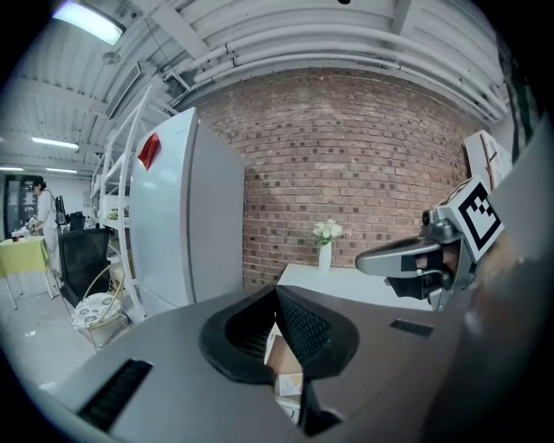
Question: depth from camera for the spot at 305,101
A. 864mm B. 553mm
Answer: A

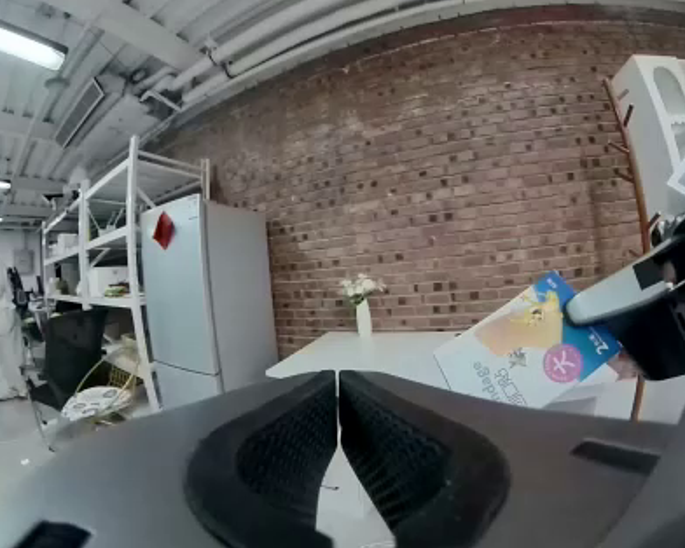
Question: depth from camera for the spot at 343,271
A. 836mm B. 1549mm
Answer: B

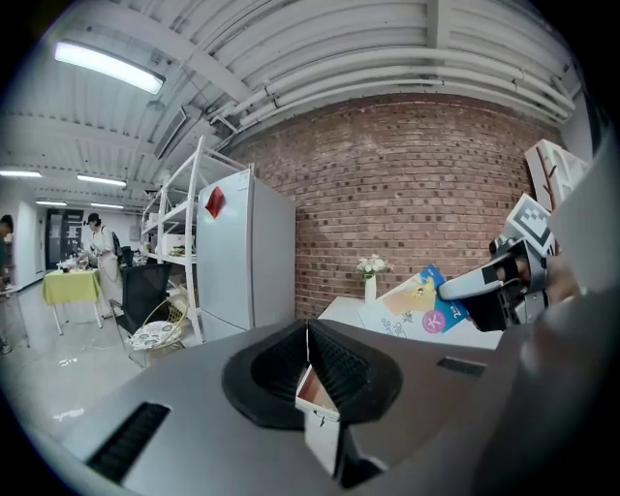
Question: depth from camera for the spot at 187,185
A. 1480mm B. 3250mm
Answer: A

